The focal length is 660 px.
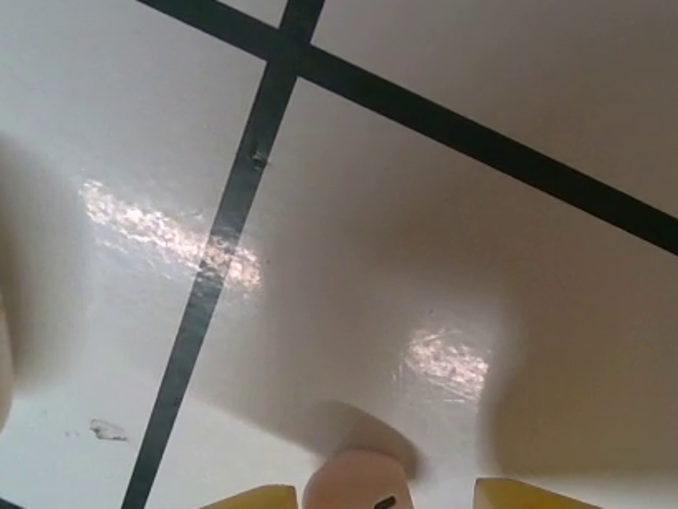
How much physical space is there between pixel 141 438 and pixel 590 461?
0.233 feet

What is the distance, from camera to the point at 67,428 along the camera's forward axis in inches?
4.38

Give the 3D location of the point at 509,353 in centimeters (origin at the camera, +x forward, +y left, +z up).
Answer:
(8.7, -2.3, -1.3)

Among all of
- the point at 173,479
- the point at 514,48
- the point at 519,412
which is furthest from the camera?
the point at 173,479

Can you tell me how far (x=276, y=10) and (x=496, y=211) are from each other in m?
0.04

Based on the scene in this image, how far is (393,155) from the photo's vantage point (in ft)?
0.26

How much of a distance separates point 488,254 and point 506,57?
0.079 feet

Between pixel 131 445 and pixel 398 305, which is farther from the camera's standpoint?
pixel 131 445

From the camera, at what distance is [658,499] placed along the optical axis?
0.09 metres

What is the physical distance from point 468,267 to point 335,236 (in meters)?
0.02

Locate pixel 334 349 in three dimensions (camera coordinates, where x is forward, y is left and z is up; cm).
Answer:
(9.3, 0.1, -1.3)

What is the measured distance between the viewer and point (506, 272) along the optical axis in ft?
0.27

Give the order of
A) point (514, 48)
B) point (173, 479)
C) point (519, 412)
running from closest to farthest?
point (514, 48), point (519, 412), point (173, 479)

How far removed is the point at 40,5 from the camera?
3.15 inches

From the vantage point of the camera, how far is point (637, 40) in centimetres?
6.8

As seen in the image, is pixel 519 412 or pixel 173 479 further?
pixel 173 479

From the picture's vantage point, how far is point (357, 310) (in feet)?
0.29

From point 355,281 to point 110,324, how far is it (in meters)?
0.04

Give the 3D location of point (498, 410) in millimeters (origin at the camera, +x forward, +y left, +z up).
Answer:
(92, -23, -22)

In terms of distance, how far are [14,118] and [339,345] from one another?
0.05 metres

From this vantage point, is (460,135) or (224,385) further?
(224,385)

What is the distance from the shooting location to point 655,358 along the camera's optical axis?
0.272 ft

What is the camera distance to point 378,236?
0.08 meters
